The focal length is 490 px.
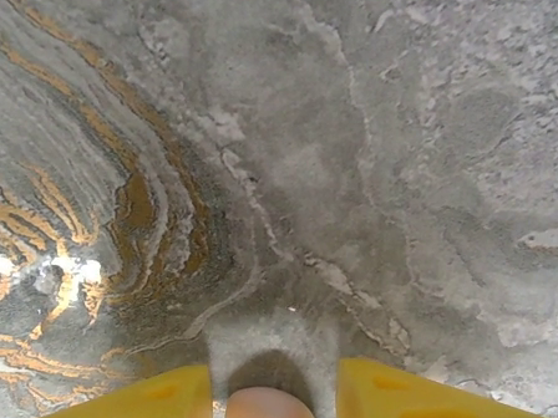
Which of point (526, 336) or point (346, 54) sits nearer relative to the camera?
point (346, 54)

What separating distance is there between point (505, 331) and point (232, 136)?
6.5cm

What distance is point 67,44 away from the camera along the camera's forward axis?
0.229ft

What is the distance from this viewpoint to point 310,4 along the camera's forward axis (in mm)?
70

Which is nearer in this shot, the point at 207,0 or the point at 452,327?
the point at 207,0

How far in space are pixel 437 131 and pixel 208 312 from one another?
0.051 metres

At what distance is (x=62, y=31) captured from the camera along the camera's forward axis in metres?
0.069

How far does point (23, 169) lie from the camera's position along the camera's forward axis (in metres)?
0.077

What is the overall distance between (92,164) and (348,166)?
0.041m

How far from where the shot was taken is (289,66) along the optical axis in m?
0.073

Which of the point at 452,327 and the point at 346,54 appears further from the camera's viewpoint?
the point at 452,327

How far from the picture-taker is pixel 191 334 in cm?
9.1

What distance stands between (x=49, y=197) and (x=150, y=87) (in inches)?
0.99

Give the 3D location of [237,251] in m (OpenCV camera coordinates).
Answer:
(-0.007, 0.007, 0.085)

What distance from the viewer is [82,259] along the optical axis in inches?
3.29

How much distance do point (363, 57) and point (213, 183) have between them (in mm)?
31

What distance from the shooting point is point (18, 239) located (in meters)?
0.081

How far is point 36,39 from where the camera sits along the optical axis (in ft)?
0.227

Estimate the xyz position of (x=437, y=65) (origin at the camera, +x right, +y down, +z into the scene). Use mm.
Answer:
(24, -22, 74)

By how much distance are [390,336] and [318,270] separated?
0.068ft

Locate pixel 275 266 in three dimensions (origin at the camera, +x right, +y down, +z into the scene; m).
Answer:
(-0.001, 0.010, 0.086)
